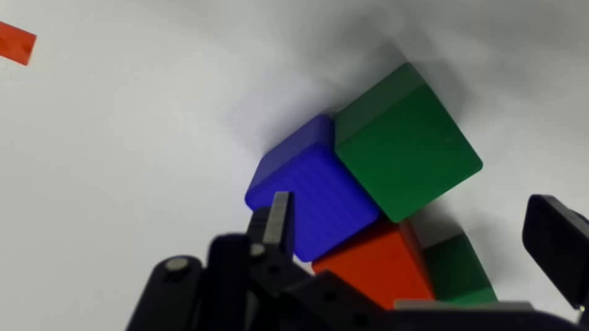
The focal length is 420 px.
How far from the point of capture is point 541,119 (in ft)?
0.74

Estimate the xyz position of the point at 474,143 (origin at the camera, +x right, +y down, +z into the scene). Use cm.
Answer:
(10.3, -1.3, 23.4)

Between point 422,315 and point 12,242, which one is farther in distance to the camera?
point 12,242

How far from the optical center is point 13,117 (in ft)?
0.83

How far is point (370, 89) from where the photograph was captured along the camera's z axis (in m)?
0.23

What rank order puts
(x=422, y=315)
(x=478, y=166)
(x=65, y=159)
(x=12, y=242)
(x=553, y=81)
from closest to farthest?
(x=422, y=315)
(x=478, y=166)
(x=553, y=81)
(x=65, y=159)
(x=12, y=242)

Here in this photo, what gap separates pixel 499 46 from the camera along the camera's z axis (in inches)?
8.32

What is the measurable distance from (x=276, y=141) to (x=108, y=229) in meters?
0.13

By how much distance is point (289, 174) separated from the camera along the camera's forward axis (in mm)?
197

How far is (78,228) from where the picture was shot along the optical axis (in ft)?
0.93

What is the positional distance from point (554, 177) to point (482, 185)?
41 mm

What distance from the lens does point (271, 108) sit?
9.33 inches

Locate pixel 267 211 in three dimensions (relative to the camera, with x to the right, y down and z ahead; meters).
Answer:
(-0.009, 0.015, 0.144)

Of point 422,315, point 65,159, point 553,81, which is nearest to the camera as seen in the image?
point 422,315

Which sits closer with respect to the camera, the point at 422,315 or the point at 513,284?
the point at 422,315

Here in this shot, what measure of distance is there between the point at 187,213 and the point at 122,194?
0.134ft

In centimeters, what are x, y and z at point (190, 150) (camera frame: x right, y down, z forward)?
(-6.0, -0.9, 25.2)

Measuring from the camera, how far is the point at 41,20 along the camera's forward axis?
0.23 meters

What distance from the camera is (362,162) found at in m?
0.19

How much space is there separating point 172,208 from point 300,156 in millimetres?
114

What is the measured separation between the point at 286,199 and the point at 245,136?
0.10m

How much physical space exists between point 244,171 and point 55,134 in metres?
0.11

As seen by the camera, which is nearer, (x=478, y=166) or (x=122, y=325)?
(x=478, y=166)
